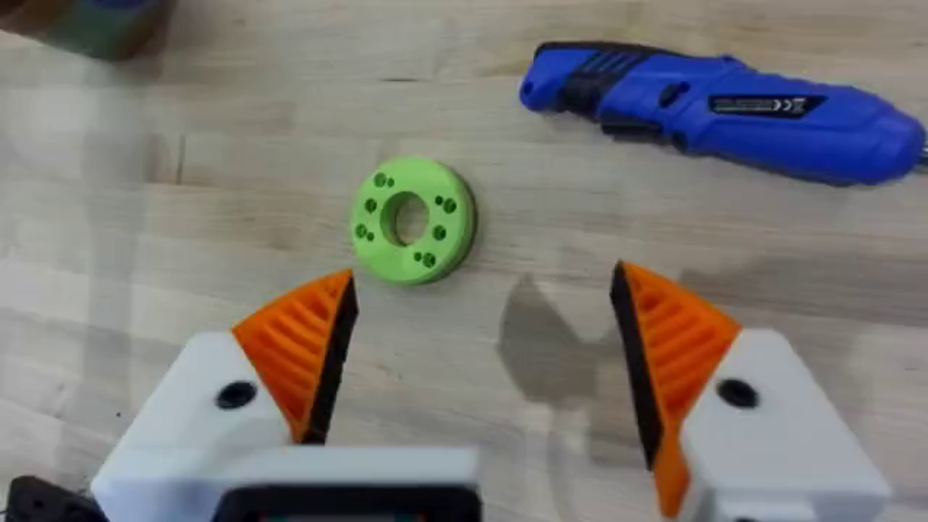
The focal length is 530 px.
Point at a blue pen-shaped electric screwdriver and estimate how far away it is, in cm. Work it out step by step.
Location: (822, 132)
Endpoints: (717, 153), (738, 61)
Size in pixels = sqrt((738 - 717)^2 + (153 - 61)^2) = 94 px
Actual size: about 4.9 cm
Depth = focal length * actual size / size in pixels = 530 * 4.9 / 94 = 27.6 cm
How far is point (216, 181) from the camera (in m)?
0.453
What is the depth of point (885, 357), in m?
0.271
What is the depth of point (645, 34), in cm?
33.1
